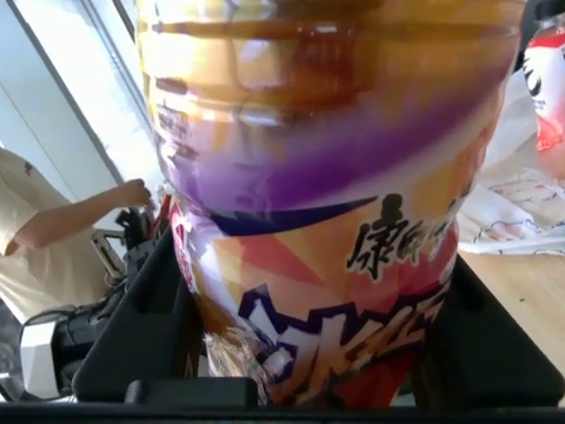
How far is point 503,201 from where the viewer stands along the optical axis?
1.658 feet

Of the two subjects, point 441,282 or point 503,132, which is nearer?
point 441,282

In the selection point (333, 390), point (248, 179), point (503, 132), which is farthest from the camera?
point (503, 132)

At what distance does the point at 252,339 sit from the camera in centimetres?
7.5

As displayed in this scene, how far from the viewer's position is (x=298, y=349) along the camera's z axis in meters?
0.07

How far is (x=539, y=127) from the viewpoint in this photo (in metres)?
0.50

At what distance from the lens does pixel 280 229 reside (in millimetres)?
63

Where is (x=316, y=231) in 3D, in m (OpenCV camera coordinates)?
(0.005, 0.003, 0.063)

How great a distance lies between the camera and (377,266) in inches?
2.67

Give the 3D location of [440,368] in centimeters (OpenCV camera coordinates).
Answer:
(3.1, 3.1, 7.6)

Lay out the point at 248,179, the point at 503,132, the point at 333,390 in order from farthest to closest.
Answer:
the point at 503,132 > the point at 333,390 > the point at 248,179

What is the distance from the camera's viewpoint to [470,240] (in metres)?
0.46

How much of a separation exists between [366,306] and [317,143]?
3.3 centimetres

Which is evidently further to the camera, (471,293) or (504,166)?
(504,166)

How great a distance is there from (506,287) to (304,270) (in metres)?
0.39

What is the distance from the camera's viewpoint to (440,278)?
0.08 m

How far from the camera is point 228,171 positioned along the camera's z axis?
0.06 meters

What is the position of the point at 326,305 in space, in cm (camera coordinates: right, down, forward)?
(0.8, 1.7, 6.9)

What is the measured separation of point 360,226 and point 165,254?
0.05 meters

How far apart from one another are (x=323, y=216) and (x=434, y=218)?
21 mm

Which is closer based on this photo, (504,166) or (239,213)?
(239,213)

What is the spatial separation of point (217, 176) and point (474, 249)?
428 mm

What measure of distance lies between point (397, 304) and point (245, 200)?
0.116ft
